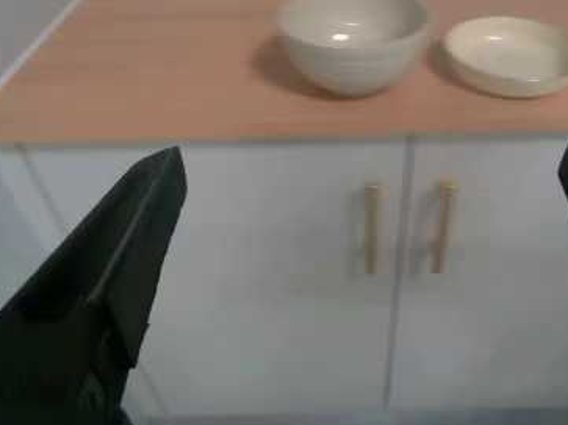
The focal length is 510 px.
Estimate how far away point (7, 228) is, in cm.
53.4
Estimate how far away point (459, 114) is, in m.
0.46
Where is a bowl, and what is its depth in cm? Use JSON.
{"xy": [355, 25], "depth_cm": 52.8}
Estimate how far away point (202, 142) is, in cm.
48.1
